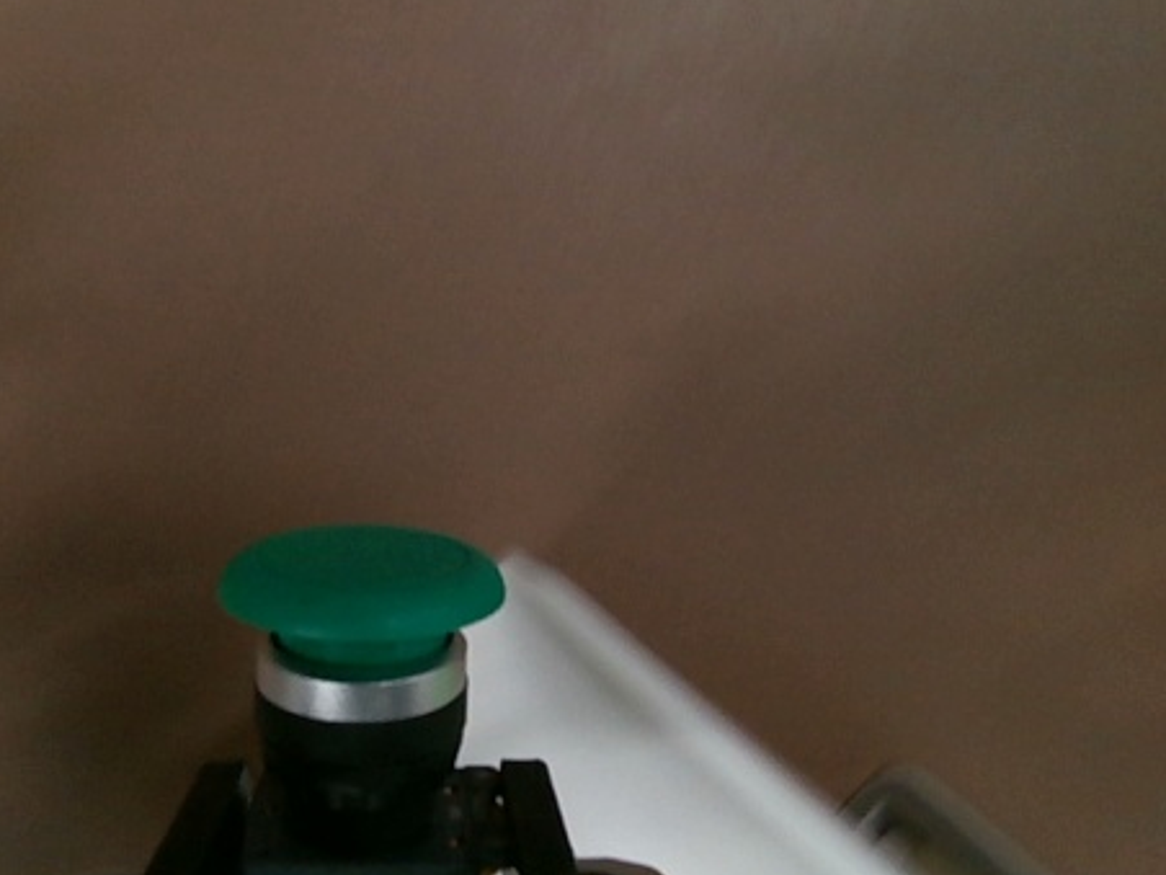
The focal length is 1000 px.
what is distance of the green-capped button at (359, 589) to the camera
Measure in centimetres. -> approximately 12.8 centimetres
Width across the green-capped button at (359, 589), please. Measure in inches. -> approximately 1.5 inches
